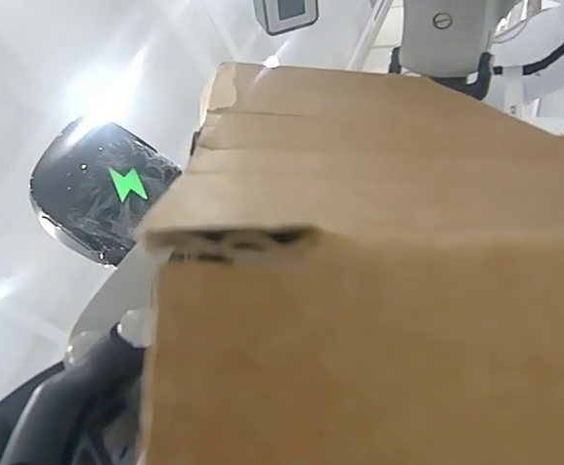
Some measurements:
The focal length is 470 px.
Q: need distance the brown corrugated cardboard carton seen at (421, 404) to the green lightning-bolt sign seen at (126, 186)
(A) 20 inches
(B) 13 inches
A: (A)
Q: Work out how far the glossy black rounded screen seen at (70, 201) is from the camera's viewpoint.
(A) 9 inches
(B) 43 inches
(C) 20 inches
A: (C)
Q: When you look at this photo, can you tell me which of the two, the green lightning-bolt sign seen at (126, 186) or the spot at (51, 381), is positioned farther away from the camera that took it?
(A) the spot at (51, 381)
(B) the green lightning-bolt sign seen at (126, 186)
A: (B)
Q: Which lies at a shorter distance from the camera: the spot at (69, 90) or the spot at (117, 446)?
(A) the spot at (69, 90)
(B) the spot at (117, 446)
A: (B)
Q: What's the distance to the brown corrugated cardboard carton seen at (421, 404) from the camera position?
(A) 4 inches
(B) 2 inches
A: (B)
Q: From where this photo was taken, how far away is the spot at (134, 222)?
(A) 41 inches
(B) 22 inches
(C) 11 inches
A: (B)
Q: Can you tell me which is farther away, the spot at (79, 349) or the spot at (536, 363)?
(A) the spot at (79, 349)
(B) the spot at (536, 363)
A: (A)
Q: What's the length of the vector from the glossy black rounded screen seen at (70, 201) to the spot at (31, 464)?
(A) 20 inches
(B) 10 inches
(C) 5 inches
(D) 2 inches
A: (A)
